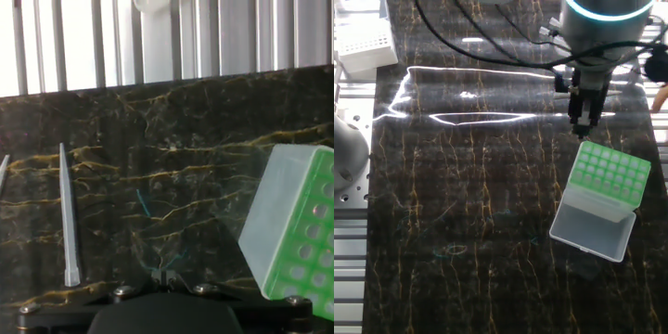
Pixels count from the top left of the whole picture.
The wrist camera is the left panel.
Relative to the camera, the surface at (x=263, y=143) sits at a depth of 17 in.
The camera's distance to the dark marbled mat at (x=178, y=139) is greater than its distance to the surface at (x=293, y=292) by 5 in.
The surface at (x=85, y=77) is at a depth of 17 in.
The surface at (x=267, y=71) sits 17 in from the camera.
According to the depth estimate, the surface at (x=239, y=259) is 18 in from the camera.
